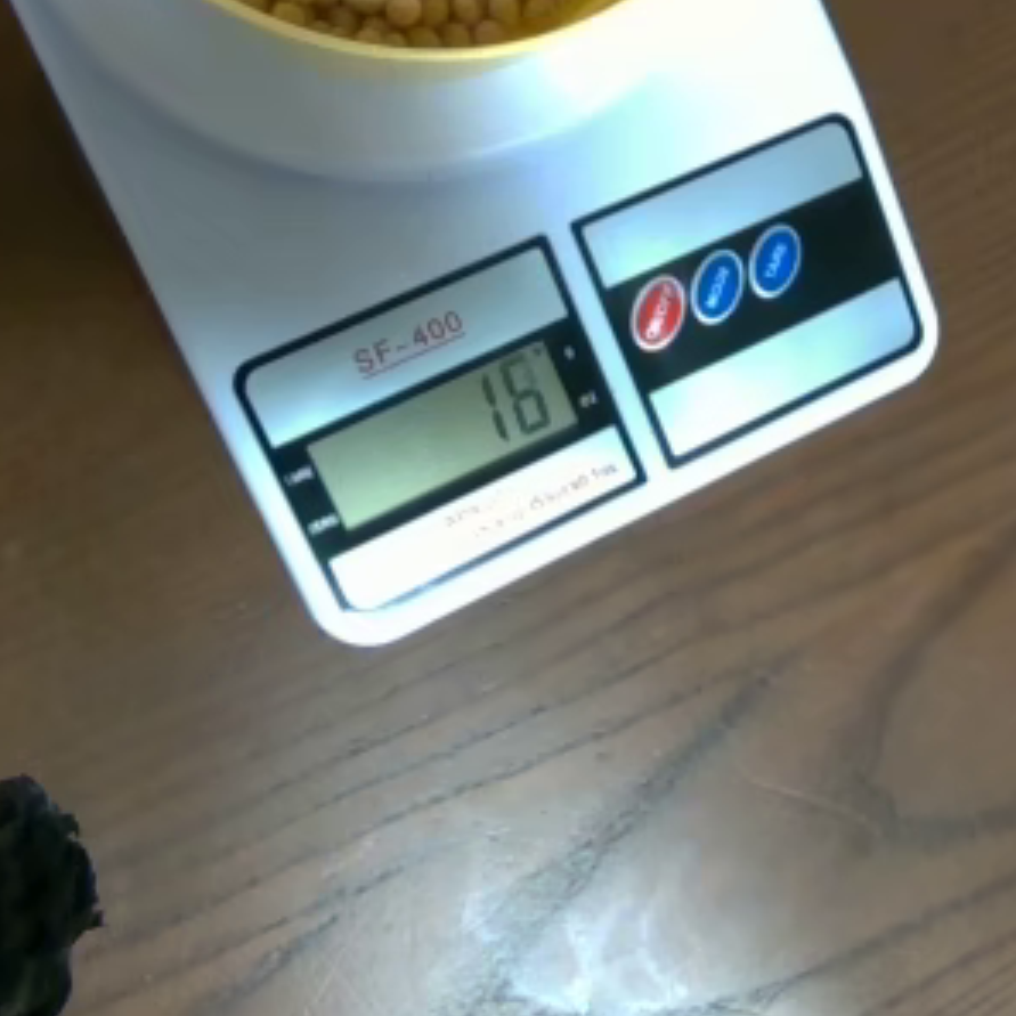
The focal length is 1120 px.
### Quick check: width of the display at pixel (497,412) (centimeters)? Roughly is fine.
2 centimeters

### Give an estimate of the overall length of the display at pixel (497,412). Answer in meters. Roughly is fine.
0.05 meters

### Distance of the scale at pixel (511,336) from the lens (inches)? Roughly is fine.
9 inches

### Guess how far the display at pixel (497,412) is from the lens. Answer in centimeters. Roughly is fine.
22 centimeters

